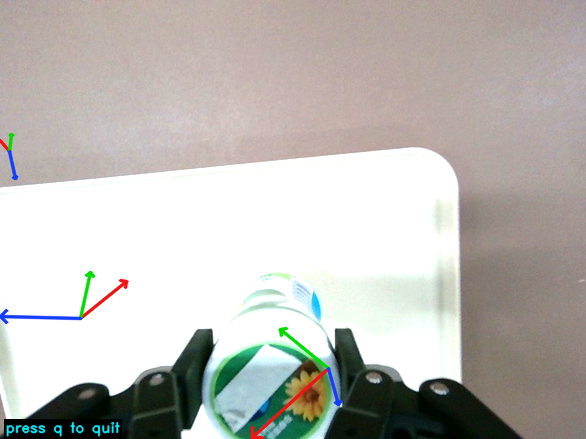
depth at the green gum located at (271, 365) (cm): 13.1
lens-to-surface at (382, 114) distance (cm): 26.7
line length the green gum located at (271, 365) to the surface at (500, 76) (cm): 26.3
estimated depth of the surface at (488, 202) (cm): 27.6
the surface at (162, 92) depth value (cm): 26.7
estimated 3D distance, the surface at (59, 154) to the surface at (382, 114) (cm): 25.4
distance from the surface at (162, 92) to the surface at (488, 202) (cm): 26.7
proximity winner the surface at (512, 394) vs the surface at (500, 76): surface at (500, 76)
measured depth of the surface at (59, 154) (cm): 27.6
